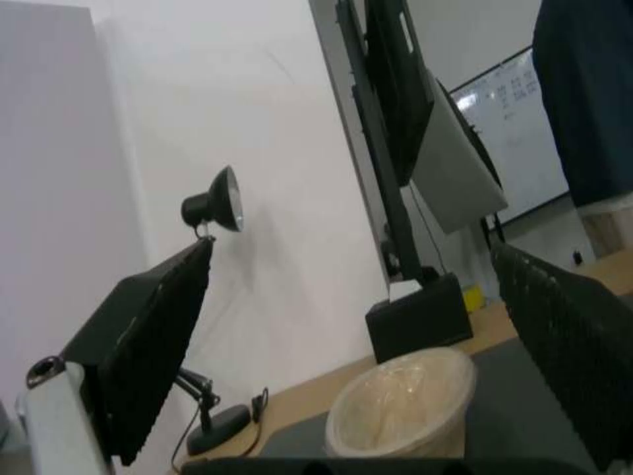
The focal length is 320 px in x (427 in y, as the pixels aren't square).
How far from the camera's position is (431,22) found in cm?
277.0

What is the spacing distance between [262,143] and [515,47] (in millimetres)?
2597

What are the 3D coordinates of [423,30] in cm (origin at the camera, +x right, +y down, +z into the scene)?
(96.4, -140.0, 279.6)

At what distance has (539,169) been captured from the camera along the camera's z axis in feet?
7.69

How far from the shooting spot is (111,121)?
1052mm

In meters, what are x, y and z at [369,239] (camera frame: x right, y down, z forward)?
(0.148, -0.003, 0.866)

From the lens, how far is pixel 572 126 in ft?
3.52

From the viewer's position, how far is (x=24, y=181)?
2.642 ft

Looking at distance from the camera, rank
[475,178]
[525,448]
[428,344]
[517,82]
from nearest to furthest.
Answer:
1. [525,448]
2. [428,344]
3. [475,178]
4. [517,82]

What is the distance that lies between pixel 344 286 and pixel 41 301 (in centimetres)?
77.0

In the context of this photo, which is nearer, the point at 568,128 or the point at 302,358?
the point at 302,358

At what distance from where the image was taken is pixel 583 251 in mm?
2379

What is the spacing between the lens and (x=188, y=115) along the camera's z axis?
0.99 m

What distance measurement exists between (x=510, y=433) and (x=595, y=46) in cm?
109.2

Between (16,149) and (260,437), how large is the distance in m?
0.83

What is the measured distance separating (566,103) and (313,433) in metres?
1.18

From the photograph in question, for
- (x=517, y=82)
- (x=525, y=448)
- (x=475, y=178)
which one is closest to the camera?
(x=525, y=448)

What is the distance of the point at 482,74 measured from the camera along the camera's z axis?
2.48 metres

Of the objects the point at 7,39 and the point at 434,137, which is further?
the point at 434,137

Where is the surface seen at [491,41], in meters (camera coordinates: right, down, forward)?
(1.469, -1.248, 2.612)

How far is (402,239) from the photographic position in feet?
3.20

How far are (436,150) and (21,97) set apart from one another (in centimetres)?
170.9
